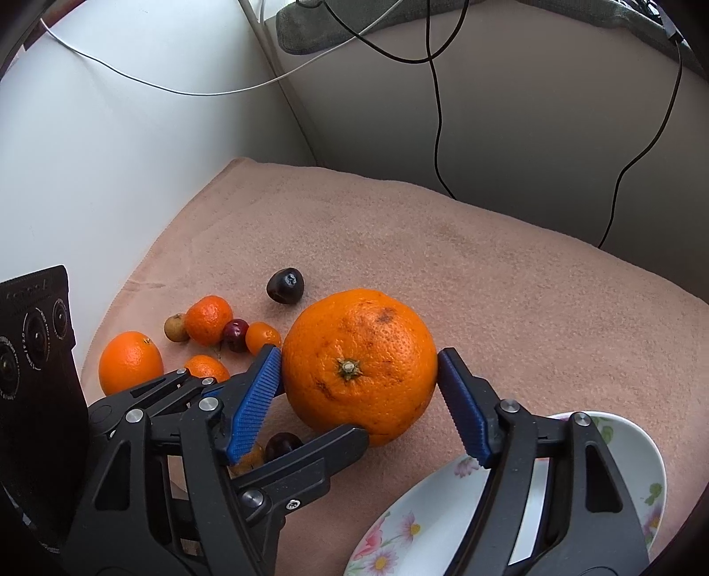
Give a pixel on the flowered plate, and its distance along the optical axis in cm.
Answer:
(426, 510), 8.7 cm

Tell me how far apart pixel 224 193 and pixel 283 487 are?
343 mm

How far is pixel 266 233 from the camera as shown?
248 millimetres

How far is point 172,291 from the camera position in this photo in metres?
0.251

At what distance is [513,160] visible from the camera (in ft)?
0.845

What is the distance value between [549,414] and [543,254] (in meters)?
0.109

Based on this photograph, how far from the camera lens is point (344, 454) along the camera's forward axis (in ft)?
0.274

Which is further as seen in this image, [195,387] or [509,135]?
[509,135]

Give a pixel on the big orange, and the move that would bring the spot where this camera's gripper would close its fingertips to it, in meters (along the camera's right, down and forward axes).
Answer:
(359,368), offset (0.000, -0.004, -0.033)

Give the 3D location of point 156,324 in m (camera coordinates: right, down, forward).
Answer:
(-0.213, 0.048, 0.232)

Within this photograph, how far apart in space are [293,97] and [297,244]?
0.323m

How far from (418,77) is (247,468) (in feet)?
1.263

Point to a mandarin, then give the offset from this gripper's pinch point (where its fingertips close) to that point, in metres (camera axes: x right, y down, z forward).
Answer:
(208, 320), offset (-0.110, -0.006, 0.051)

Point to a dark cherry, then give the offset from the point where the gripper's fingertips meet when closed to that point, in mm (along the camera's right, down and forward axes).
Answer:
(286, 286), offset (-49, -32, 55)

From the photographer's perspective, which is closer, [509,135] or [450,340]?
[450,340]

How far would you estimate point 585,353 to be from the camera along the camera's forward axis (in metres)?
0.118

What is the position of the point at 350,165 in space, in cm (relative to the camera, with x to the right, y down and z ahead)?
(-1.0, -20.1, 45.1)

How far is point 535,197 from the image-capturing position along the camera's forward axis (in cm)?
27.6

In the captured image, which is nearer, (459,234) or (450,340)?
(450,340)

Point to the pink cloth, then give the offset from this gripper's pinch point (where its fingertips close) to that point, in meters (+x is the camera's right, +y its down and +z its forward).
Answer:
[488,275], offset (0.086, -0.040, 0.036)

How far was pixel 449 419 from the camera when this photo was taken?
0.129 m

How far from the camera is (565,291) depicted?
14.2cm
